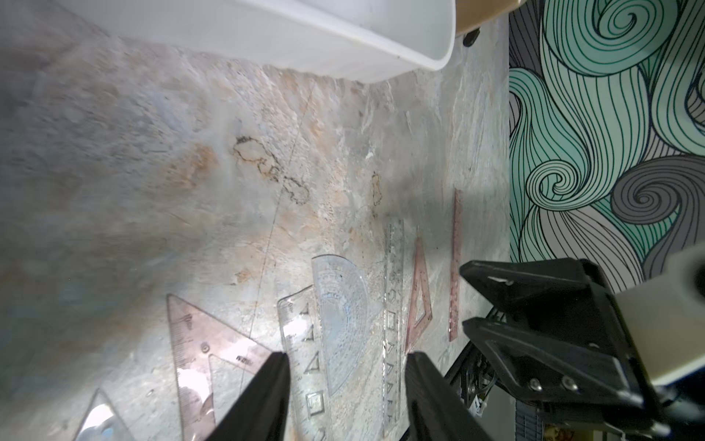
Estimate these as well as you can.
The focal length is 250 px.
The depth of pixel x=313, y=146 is eighteen centimetres.
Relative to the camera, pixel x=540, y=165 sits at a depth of sixty centimetres.
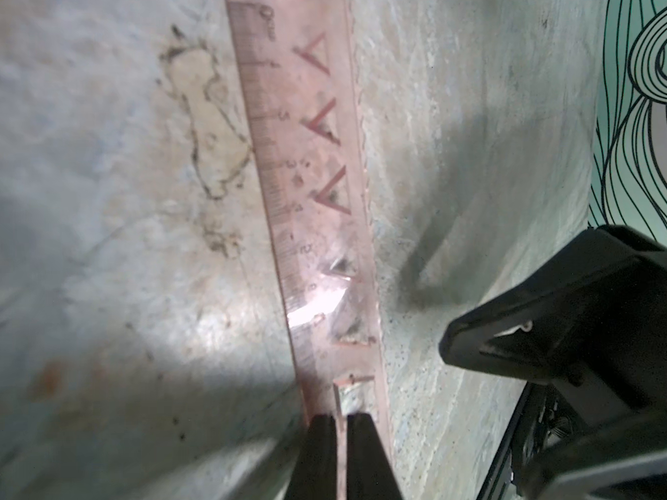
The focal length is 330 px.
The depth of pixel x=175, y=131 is six centimetres.
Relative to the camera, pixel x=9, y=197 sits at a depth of five centimetres.
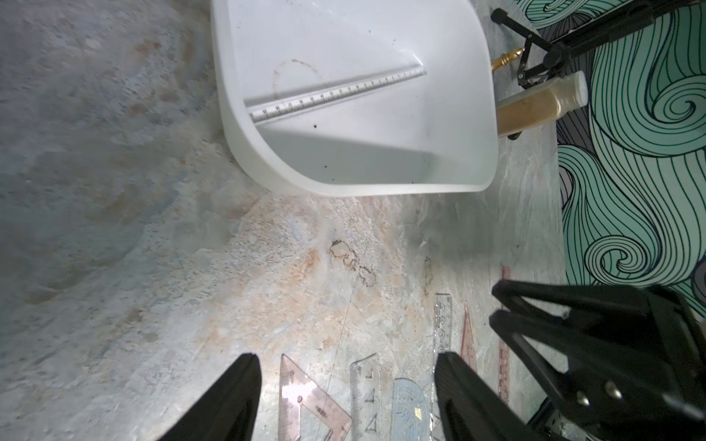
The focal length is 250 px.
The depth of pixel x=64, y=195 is eleven centimetres.
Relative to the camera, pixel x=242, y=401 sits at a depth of eight centimetres.
